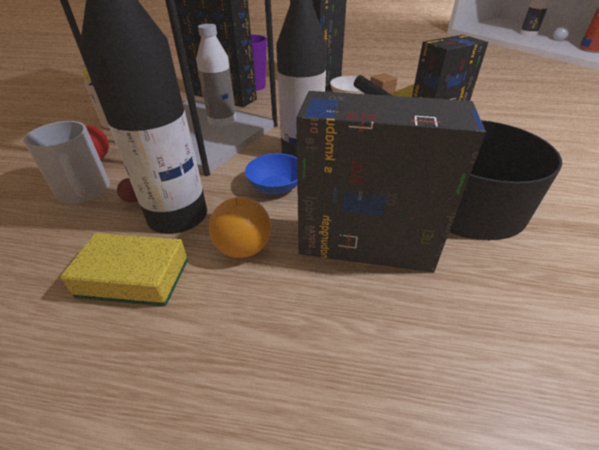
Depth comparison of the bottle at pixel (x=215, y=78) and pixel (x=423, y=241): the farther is the bottle at pixel (x=215, y=78).
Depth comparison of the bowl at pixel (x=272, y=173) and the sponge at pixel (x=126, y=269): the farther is the bowl.
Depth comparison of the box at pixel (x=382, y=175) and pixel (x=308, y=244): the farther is pixel (x=308, y=244).
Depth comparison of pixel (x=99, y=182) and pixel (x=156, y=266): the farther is pixel (x=99, y=182).
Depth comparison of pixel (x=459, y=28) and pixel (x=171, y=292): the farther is pixel (x=459, y=28).
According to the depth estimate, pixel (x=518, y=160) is 533 millimetres from the camera.
